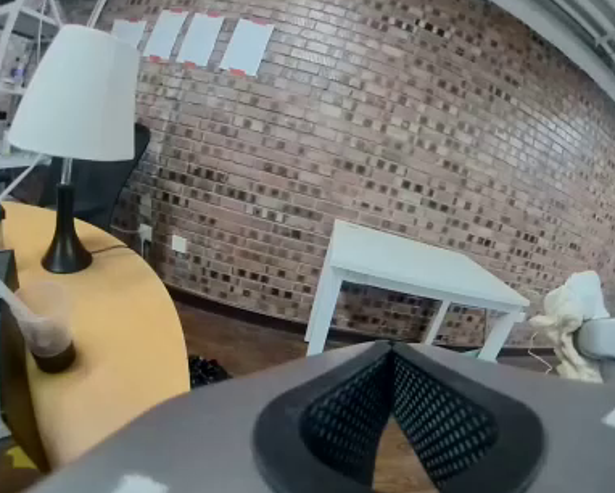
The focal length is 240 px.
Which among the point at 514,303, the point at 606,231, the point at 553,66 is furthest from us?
the point at 606,231

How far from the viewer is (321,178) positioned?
123.1 centimetres

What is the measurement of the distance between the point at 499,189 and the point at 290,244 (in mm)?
1279

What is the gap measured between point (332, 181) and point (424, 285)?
2.434 ft

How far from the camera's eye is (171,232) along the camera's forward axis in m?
1.42

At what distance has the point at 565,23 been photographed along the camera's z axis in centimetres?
61.5

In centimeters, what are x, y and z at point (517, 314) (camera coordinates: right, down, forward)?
(81.4, 30.8, 72.1)

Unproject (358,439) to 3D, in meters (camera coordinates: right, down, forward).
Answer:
(0.015, 0.077, 0.083)

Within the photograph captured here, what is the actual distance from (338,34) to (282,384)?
1463mm

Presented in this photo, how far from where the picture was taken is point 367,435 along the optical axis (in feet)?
0.29

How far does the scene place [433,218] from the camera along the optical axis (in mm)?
1213

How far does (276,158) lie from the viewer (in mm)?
1230

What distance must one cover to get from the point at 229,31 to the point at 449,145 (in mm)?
1371

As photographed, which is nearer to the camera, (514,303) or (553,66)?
(514,303)

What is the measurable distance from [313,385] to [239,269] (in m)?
1.41

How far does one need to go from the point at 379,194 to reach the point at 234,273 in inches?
36.43

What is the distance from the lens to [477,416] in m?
0.05

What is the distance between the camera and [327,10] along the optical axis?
0.96 meters

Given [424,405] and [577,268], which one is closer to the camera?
[424,405]

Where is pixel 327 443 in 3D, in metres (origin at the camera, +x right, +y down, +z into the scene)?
(0.002, 0.064, 0.070)

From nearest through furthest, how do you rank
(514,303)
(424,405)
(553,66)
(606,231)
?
(424,405)
(514,303)
(553,66)
(606,231)

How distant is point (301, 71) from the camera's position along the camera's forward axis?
1.08 m
